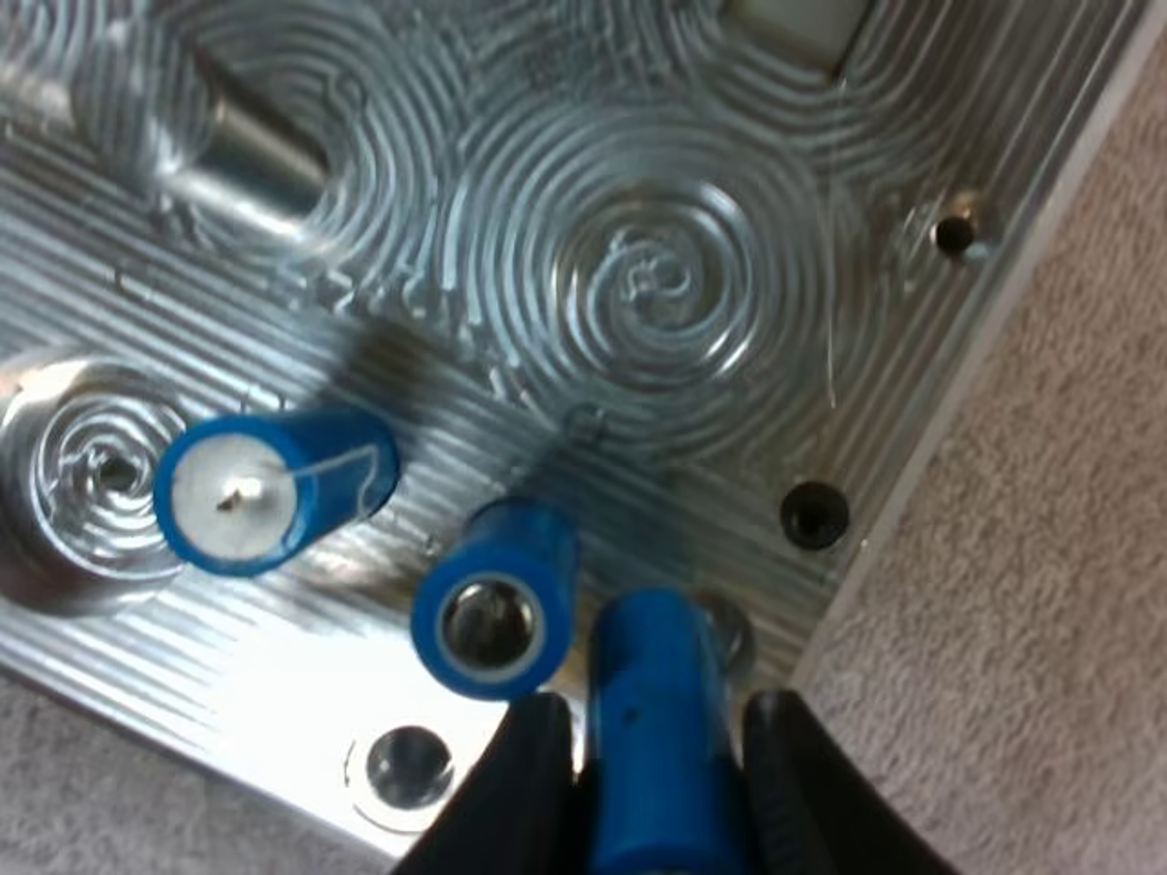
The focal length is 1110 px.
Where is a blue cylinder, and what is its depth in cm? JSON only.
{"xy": [248, 487], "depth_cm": 12.4}
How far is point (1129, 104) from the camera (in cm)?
22.3
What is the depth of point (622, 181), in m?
0.168
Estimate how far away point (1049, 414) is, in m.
0.227
